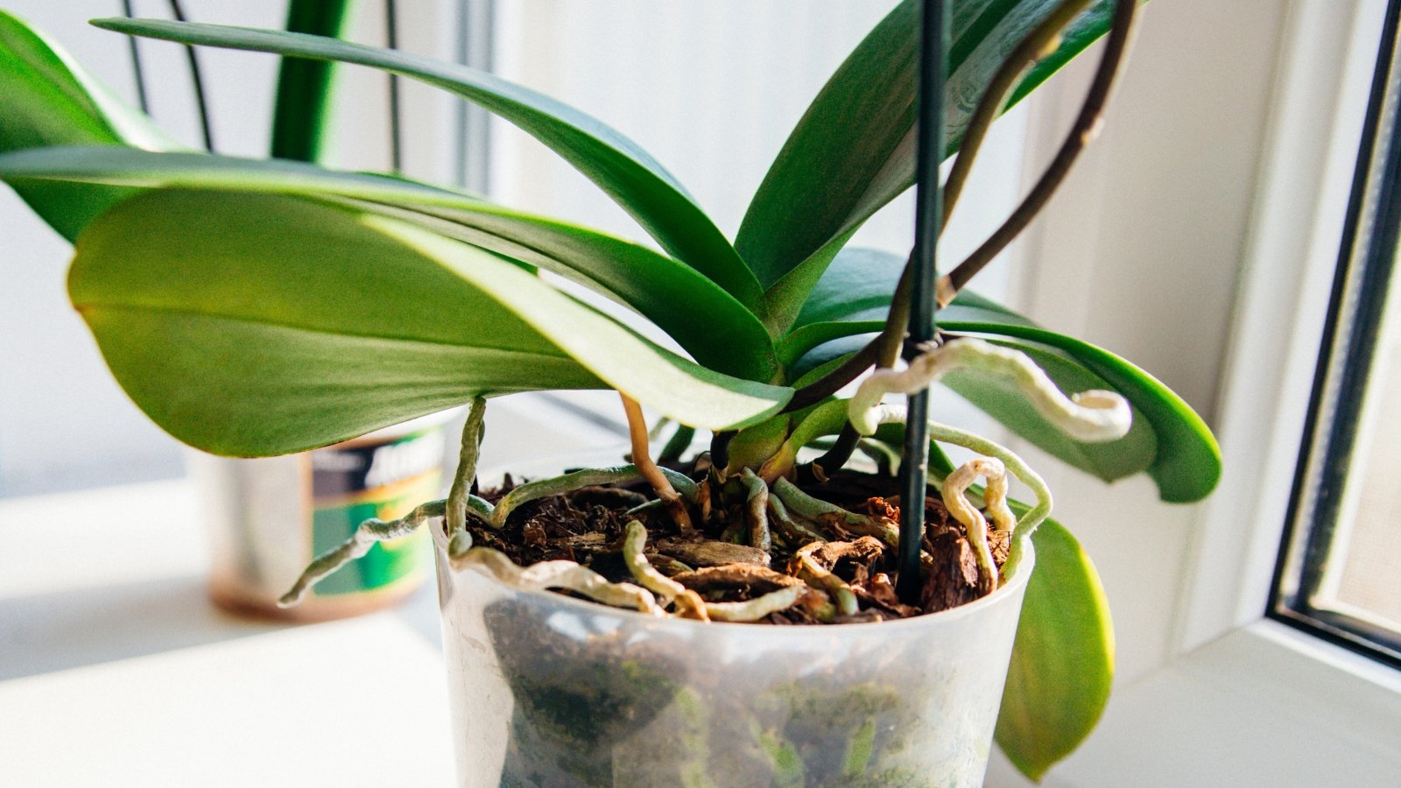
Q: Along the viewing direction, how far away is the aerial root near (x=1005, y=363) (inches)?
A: 9.0 in
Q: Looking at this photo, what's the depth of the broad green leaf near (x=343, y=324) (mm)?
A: 248 mm
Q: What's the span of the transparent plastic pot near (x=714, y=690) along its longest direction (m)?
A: 0.120 m
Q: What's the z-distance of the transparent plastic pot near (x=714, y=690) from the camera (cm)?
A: 25.5 cm
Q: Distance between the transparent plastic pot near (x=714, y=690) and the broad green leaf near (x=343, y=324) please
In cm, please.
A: 10.9 cm
